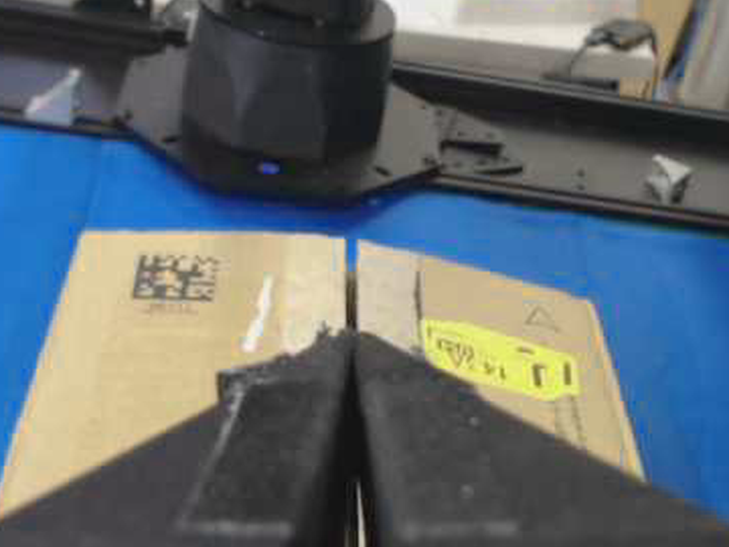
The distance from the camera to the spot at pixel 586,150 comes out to 36.5 inches.
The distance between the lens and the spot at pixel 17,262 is 26.6 inches.
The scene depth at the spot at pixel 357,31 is 30.2 inches.
